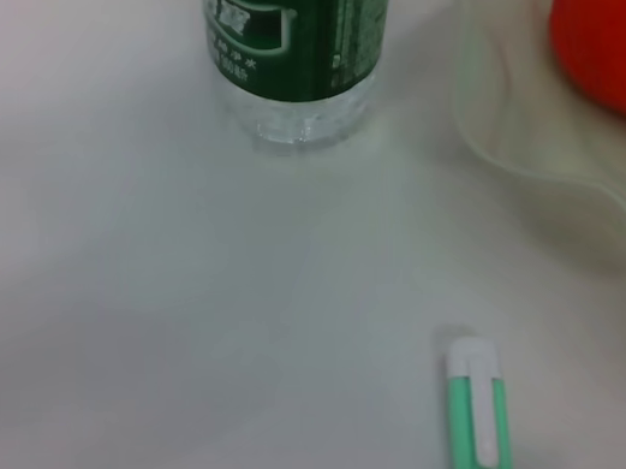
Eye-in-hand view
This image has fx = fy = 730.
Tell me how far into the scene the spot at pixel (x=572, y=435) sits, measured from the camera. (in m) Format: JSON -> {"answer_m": 0.211}
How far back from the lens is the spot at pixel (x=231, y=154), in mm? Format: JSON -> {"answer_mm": 256}
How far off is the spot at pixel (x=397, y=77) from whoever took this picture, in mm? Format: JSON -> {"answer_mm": 276}
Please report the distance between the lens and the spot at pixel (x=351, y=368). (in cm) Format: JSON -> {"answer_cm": 21.8}
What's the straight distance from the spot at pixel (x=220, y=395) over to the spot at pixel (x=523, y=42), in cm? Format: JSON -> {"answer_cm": 17.1}
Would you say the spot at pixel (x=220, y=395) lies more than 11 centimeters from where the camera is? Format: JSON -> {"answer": true}
